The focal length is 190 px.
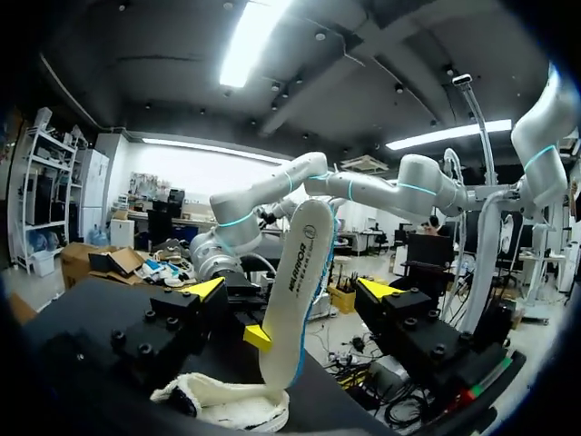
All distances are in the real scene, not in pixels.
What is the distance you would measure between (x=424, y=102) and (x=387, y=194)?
138.26 inches

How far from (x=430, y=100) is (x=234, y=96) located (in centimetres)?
377.2

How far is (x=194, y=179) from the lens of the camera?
13.694 feet

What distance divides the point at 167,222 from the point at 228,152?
248.2cm

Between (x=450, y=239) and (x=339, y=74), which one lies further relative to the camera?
(x=339, y=74)

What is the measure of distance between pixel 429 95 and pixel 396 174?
3072 millimetres

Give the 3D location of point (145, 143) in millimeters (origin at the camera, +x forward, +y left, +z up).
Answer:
(3542, 3686, 1760)

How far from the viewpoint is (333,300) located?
82.48 inches

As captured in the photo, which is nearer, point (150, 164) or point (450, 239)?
point (450, 239)

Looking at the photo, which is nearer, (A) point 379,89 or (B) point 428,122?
(A) point 379,89

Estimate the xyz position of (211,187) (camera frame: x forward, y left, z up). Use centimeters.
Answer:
(434.5, 197.4, 62.0)

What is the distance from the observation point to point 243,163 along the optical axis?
4703mm

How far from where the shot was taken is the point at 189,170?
4109mm

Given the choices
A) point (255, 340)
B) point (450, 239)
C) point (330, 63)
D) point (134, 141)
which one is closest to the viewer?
point (255, 340)

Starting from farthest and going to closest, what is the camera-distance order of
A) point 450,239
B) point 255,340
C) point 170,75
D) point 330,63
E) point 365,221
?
point 365,221 → point 170,75 → point 330,63 → point 450,239 → point 255,340

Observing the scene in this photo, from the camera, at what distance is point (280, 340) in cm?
18.2

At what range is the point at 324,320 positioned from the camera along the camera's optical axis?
1775 mm

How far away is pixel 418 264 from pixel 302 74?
3.01 metres

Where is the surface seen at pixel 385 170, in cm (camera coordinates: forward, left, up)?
(491.1, -263.7, 121.5)

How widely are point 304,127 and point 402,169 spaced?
452.3cm

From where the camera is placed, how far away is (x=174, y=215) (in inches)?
142.65

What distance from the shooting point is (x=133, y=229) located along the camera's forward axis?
2.83 meters

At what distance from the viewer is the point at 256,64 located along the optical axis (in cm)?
235.1
